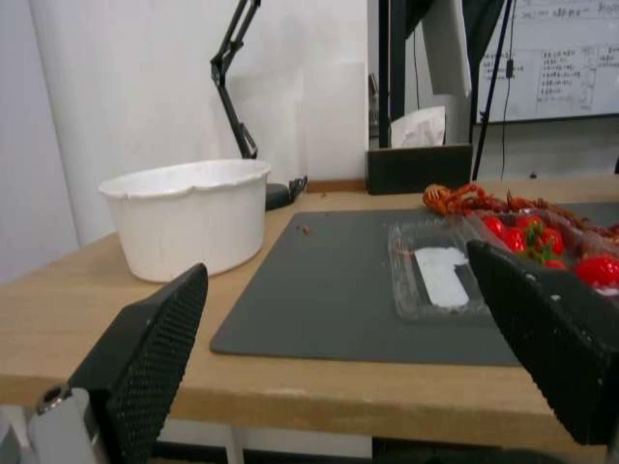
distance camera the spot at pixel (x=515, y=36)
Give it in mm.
2291mm

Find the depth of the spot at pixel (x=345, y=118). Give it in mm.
764mm

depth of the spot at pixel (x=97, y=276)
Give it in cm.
42.2cm

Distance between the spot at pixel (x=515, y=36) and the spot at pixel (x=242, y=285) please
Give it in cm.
275.7cm

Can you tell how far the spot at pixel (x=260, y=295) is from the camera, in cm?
34.0cm

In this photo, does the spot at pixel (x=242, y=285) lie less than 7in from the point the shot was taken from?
no

